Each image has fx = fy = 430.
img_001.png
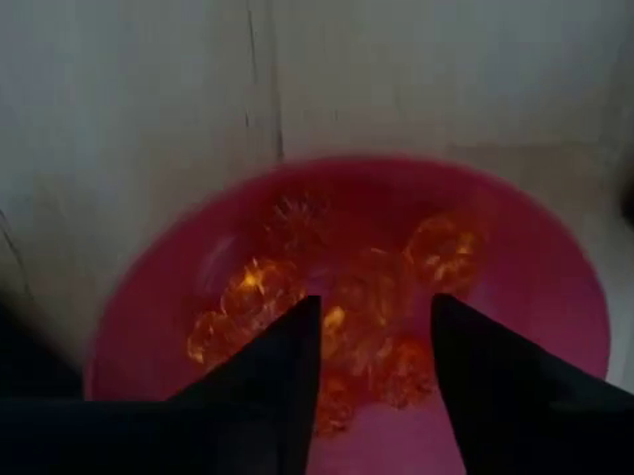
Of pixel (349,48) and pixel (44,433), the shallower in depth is pixel (44,433).
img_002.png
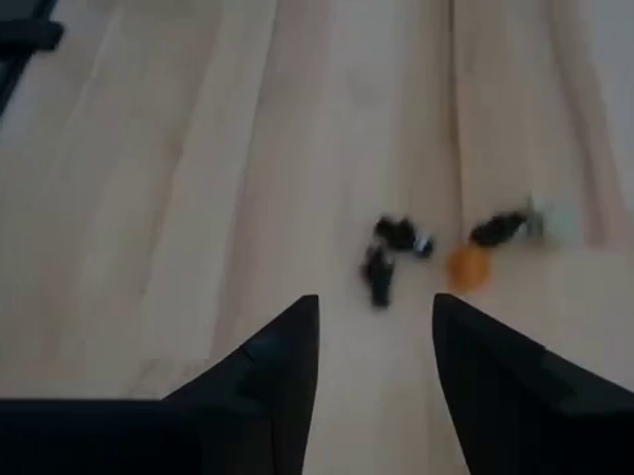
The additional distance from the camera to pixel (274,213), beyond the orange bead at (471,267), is 0.04m.
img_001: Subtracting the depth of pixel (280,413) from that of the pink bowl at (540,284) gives 0.06m.
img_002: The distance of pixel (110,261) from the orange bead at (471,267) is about 0.22m.
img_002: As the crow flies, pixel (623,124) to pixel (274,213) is 0.23m.
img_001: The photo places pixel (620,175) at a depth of 0.13m.
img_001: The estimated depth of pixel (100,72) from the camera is 0.11m.
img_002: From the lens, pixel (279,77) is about 0.32m away.
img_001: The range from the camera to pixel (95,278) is 0.13m.
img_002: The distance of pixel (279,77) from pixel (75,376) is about 0.23m.
